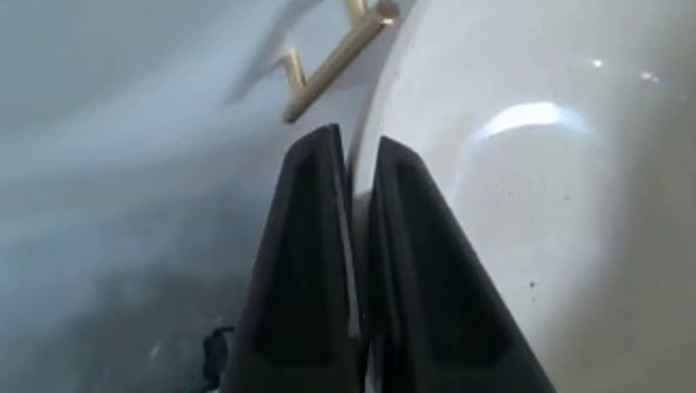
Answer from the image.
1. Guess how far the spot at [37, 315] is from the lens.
83.1 cm
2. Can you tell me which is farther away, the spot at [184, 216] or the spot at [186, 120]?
the spot at [184, 216]
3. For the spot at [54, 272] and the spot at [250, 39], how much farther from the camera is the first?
50.9 cm
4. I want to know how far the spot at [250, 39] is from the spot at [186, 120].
14.3 cm
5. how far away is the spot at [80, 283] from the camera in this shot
85.7 cm
